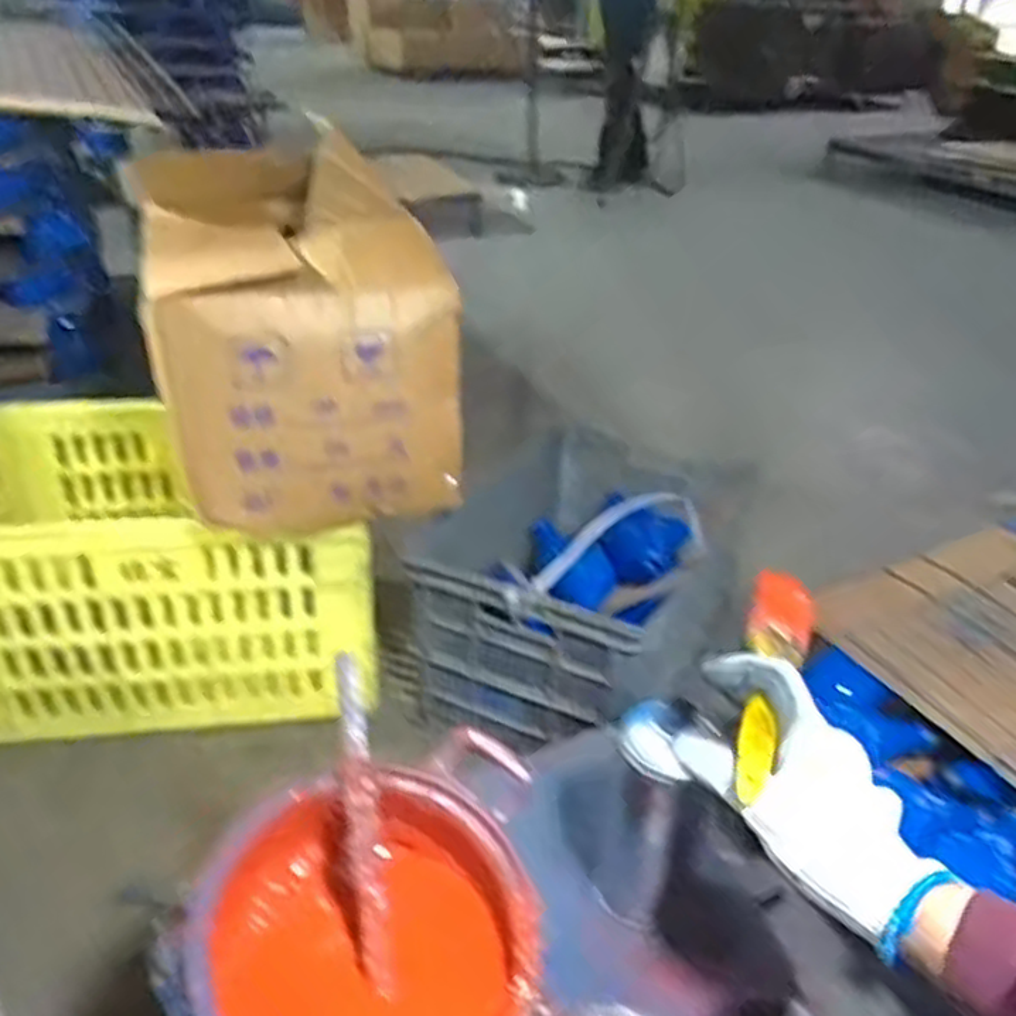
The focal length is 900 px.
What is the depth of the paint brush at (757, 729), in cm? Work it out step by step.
Opposite edges: (792, 575), (743, 804)
Real size across the view ≈ 13.8 cm
Size in pixels = √((792 - 743)² + (804 - 575)²) = 234 px
Distance from the camera = focal length × real size / size in pixels = 900 × 13.8 / 234 = 53.1 cm
